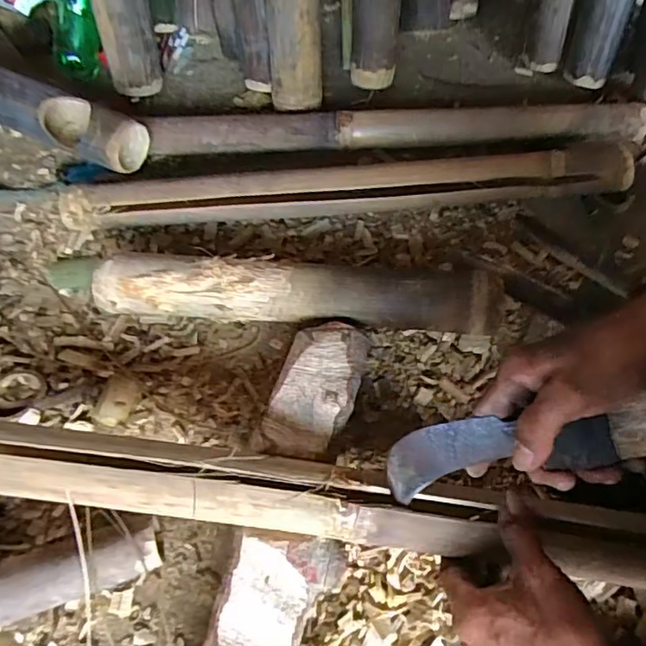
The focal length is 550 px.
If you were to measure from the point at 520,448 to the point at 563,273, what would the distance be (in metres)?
0.30

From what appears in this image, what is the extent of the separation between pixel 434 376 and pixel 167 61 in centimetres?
60.3

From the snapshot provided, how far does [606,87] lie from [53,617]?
33.43 inches

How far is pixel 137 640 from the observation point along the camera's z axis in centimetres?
49.1

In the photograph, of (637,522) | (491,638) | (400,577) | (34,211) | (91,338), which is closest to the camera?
(491,638)

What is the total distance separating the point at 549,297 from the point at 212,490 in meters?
0.39

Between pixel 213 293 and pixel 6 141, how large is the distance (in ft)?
1.35

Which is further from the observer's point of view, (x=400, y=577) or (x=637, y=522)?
(x=400, y=577)

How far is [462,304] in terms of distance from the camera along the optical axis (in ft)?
1.70

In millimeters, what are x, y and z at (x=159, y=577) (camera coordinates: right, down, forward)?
(-136, 217, 511)

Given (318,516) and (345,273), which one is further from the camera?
(345,273)

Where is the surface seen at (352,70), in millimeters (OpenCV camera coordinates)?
(42, -339, 707)

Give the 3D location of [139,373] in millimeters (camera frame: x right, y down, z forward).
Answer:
(-182, 49, 590)

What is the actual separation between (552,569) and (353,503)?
0.490ft

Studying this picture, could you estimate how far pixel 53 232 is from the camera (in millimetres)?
682

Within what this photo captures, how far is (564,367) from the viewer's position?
32.1cm

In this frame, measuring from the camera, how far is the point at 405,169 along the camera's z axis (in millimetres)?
600

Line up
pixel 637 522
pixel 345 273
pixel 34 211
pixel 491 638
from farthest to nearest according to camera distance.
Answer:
pixel 34 211
pixel 345 273
pixel 637 522
pixel 491 638

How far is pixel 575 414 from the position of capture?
0.32 metres

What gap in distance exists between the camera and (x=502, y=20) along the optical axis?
0.81 m

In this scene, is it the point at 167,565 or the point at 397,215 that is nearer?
the point at 167,565

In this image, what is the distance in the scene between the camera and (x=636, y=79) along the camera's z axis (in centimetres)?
66.1

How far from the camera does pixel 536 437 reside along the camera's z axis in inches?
13.24
